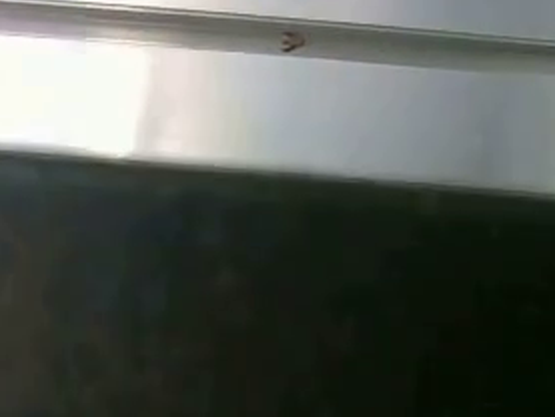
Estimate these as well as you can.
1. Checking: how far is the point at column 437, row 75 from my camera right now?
I'd estimate 8.0 inches.
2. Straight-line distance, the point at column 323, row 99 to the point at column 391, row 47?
Best guess: 0.9 inches.
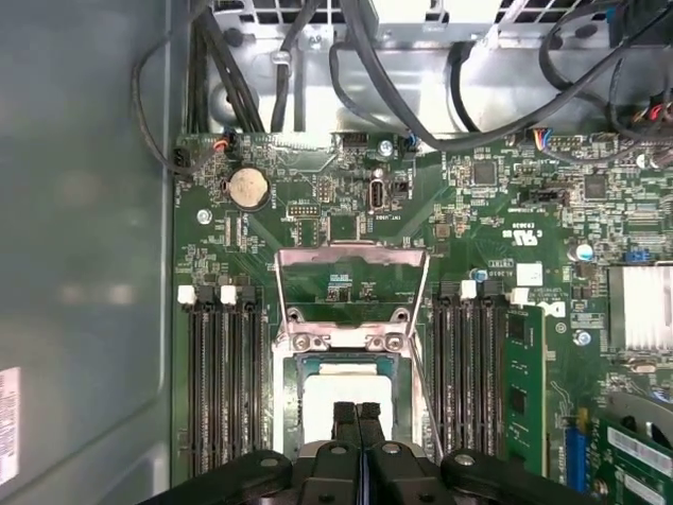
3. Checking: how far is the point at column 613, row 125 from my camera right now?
I'd estimate 8.5 inches.
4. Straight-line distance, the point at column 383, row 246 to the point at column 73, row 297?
Best guess: 5.3 inches.
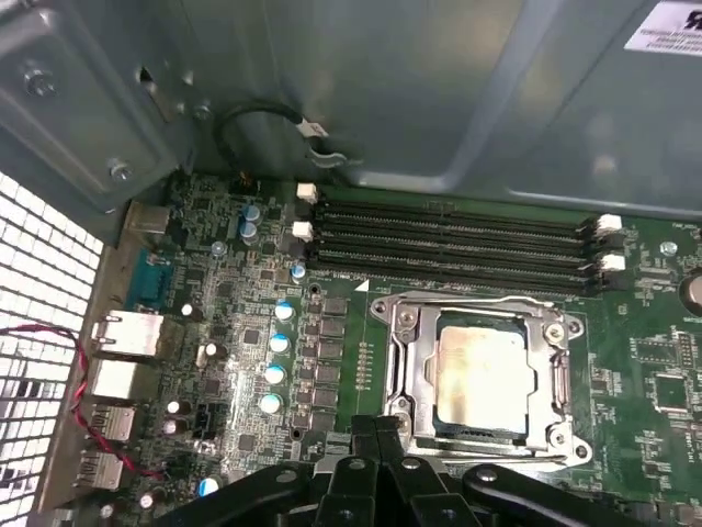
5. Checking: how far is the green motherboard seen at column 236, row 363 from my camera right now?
I'd estimate 7.8 inches.
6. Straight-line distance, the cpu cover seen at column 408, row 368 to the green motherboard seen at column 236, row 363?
Best guess: 3.1 inches.
